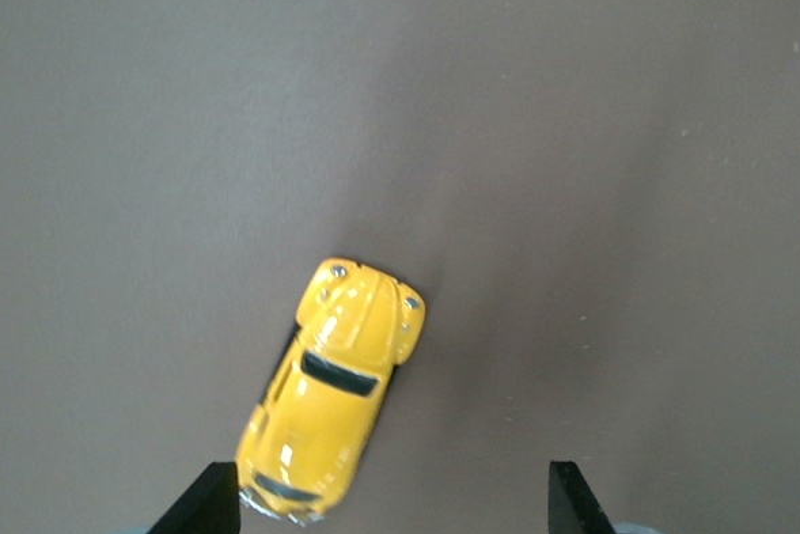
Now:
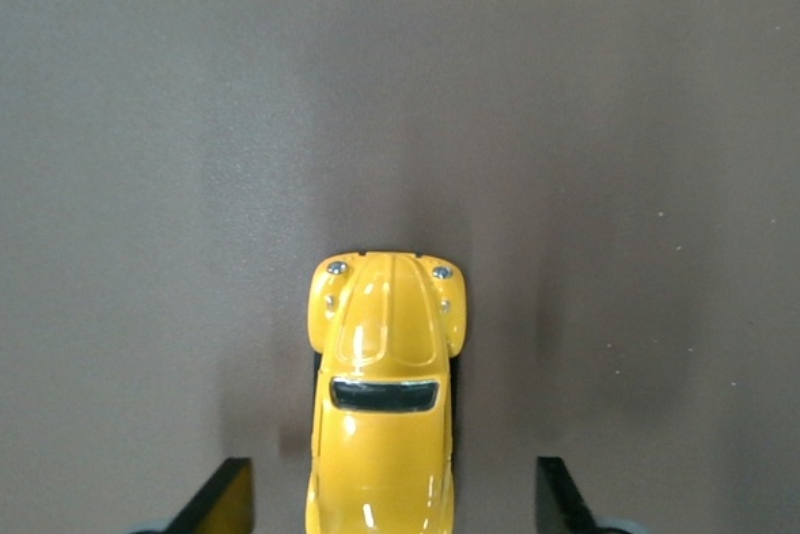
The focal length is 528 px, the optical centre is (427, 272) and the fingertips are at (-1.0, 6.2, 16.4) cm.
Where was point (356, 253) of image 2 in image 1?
[355, 263]
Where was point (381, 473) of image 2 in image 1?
[311, 429]
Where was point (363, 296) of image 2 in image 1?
[347, 297]
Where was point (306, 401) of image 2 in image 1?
[272, 355]
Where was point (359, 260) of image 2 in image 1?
[355, 270]
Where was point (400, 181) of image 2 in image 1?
[407, 221]
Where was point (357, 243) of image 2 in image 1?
[357, 254]
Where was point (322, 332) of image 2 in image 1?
[309, 313]
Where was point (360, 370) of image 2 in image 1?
[326, 350]
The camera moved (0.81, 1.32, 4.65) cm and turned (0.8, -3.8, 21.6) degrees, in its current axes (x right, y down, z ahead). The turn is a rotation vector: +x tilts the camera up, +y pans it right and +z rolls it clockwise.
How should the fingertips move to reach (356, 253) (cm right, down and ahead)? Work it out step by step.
Same point in image 1: (355, 263)
Lens distortion: small
Corrected for the turn = (355, 263) rotated by (-0.8, 3.8, -21.6) degrees = (393, 291)
Disparity in y = 291 - 253 = 38 px
Pixels from centre = 291 - 272 = 19 px
Depth = (focal length * move down - pixels from centre * move ahead) / disparity = (528 * 1.32 - 19 * 4.65) / 38 = (696.96 - 88.35) / 38 = 608.61 / 38 = 16.0 cm
Right of the camera = (x - centre x) * depth / focal length = (356 - 427) * 16.0 / 528 = -2.2 cm
Down from the camera = (y - centre y) * depth / focal length = (253 - 272) * 16.0 / 528 = -0.6 cm
Offset = (right, down, depth) - fingertips = (-2.2, -0.6, 16.0) - (-1.0, 6.2, 16.4) = (-1.2, -6.8, -0.4) cm
If I closed now, would that point be between the fingertips? no
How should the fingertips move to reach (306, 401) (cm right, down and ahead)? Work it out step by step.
Same point in image 1: (272, 355)
Lens distortion: small
Corrected for the turn = (272, 355) rotated by (-0.8, 3.8, -21.6) degrees = (350, 405)
Disparity in x = 350 - 306 = 44 px
Pixels from centre = 350 - 427 = -77 px
Depth = (focal length * move right - pixels from centre * move ahead) / disparity = (528 * 0.81 - (-77) * 4.65) / 44 = (427.68 - (-358.05)) / 44 = 785.73 / 44 = 17.9 cm
Right of the camera = (x - centre x) * depth / focal length = (306 - 427) * 17.9 / 528 = -4.1 cm
Down from the camera = (y - centre y) * depth / focal length = (401 - 272) * 17.9 / 528 = 4.4 cm
Offset = (right, down, depth) - fingertips = (-4.1, 4.4, 17.9) - (-1.0, 6.2, 16.4) = (-3.1, -1.8, 1.5) cm
If I closed now, would that point be between the fingertips? no
